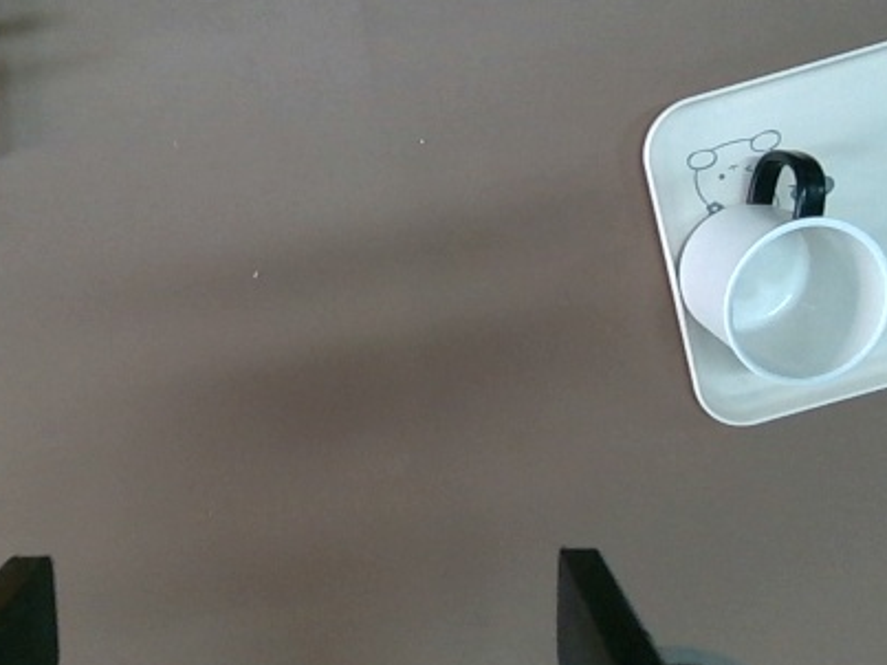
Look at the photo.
Hit the black handle sideways toward the nearest side edge of the frame. Which way is that, left or right? right
After a quarter turn to the right, which edge would the black handle be closer to, the top or bottom? bottom
